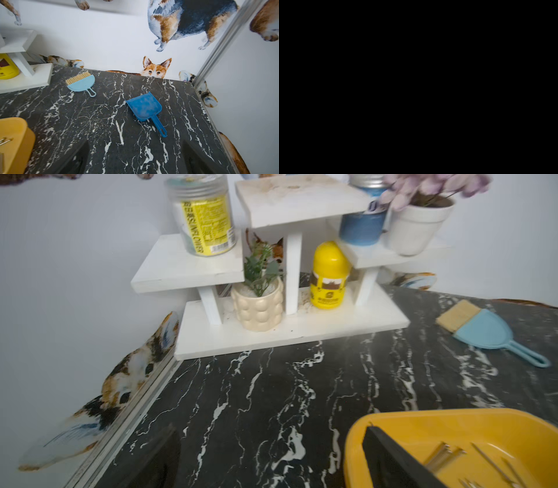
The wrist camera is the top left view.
* **measured fingertip distance to the dustpan near (x=144, y=106) (cm):** 30.6
* **the brush near (x=81, y=84) horizontal side vs hand:** left
* **TCP to the brush near (x=81, y=84) along tool axis (cm):** 34.4
